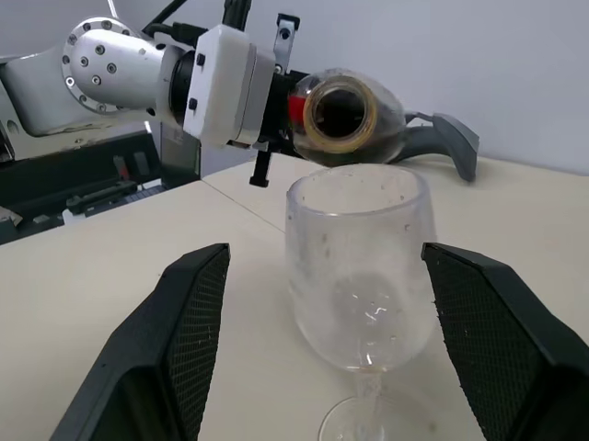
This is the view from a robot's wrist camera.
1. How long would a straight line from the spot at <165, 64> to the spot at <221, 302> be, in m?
0.175 m
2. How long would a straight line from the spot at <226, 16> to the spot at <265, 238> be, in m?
0.301 m
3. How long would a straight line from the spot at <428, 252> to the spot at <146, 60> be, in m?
0.199 m
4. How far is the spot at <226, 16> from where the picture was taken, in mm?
213 mm
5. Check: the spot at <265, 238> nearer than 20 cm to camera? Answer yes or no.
no
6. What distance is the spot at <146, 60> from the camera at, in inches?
8.5 in
